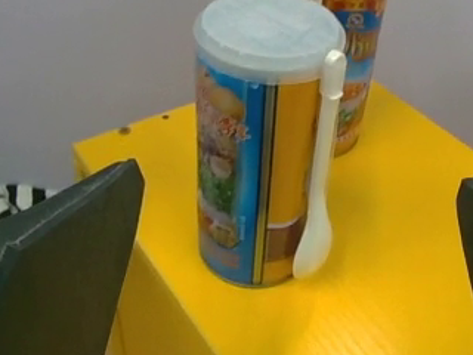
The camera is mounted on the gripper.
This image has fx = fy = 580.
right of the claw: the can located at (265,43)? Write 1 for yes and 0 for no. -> 0
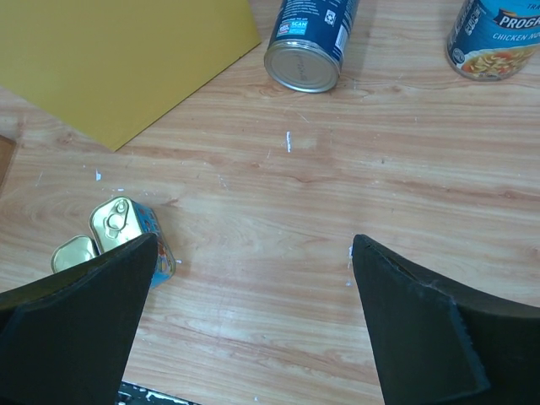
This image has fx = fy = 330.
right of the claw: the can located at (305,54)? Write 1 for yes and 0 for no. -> 1
